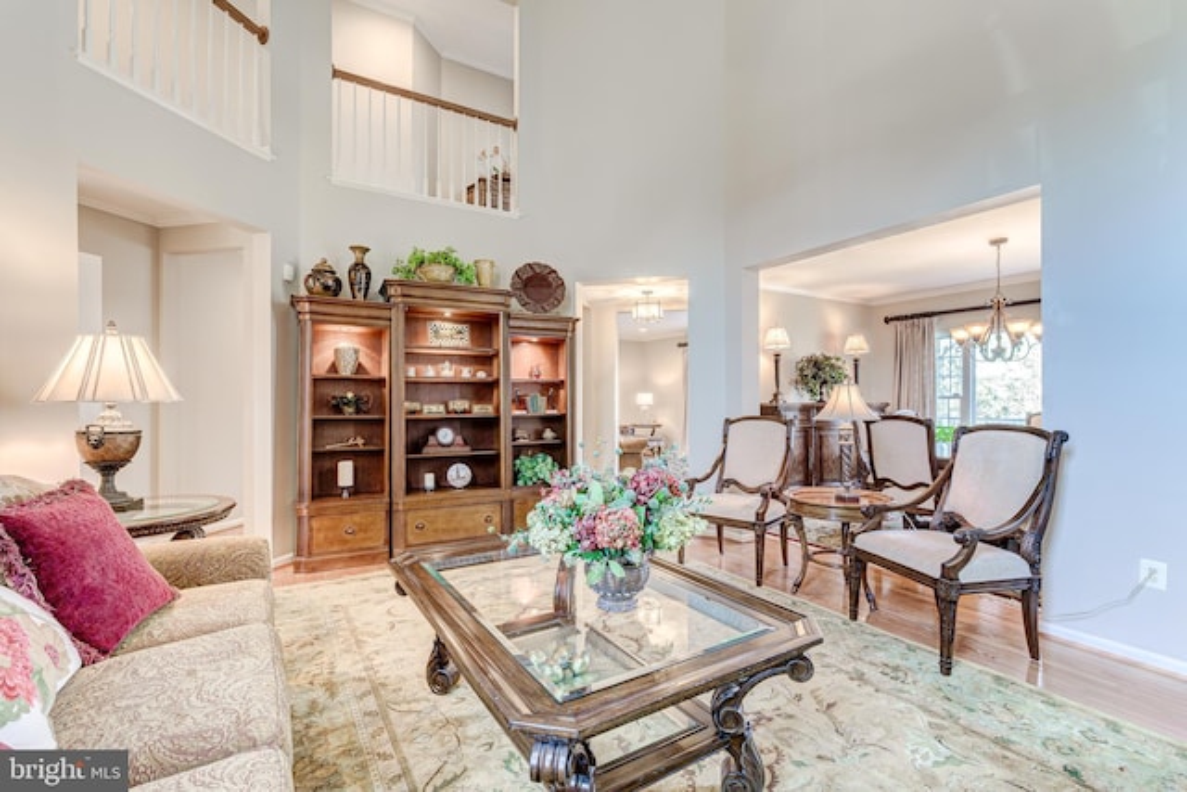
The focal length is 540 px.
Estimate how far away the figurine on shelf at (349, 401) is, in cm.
412.5
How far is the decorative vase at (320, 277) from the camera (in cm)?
386.9
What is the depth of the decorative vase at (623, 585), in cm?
187.0
